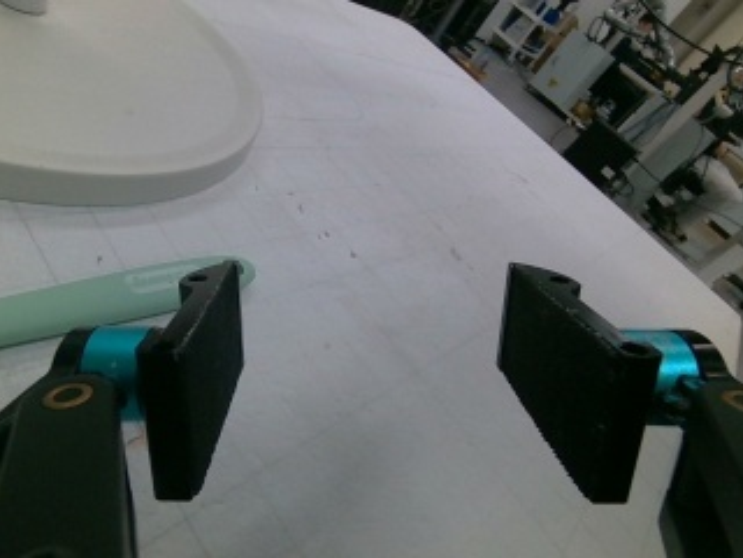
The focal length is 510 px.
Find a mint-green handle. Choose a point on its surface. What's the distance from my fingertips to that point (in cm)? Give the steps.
Where the fingertips would meet: pixel (368, 311), depth: about 11.4 cm
Mint-green handle: pixel (128, 296), depth: about 13.6 cm
Forward = object depth - fingertip depth = 13.6 - 11.4 = 2.2 cm
Right of the fingertips: about -6.3 cm
Down from the fingertips: about -0.3 cm
Total distance = sqrt(forward^2 + right^2 + down^2) = sqrt(2.2^2 + (-6.3)^2 + (-0.3)^2) = 6.7 cm
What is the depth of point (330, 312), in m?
0.182
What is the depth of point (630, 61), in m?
4.073
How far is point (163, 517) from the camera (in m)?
0.108
